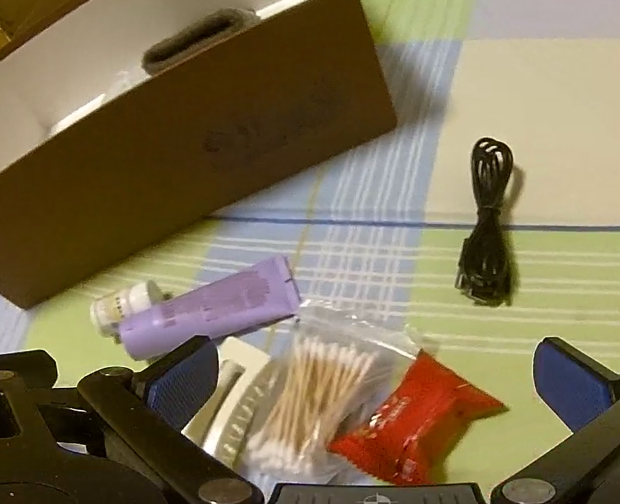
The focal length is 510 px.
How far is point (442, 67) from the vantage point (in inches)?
14.33

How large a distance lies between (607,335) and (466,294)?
79 mm

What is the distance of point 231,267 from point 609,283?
229 mm

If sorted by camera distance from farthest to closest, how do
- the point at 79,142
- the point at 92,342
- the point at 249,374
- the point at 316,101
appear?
the point at 92,342
the point at 316,101
the point at 79,142
the point at 249,374

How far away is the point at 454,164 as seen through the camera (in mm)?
315

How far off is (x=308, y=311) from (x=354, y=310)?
26 millimetres

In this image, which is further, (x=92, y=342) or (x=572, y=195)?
(x=92, y=342)

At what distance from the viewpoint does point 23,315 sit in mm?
386

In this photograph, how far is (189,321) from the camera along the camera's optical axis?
0.296 meters

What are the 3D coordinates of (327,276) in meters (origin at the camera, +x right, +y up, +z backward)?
(0.010, -0.014, -0.308)

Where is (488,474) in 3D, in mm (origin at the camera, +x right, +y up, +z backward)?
(80, -105, -216)

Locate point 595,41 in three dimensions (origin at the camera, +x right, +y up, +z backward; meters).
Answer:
(0.213, 0.159, -0.325)

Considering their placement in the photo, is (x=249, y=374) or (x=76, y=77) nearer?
(x=249, y=374)

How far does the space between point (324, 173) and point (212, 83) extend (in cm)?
10.4

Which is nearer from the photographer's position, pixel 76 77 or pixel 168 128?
pixel 168 128

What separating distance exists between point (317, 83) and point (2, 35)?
1.079m

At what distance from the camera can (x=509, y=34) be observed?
360 mm

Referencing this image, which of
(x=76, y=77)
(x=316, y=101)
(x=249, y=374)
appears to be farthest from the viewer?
(x=76, y=77)

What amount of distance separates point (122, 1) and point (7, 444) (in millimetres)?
487

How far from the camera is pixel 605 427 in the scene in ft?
0.223

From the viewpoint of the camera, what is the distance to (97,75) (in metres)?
0.499

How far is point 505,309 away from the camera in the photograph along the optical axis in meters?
0.256

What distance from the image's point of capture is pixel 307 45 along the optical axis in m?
0.277
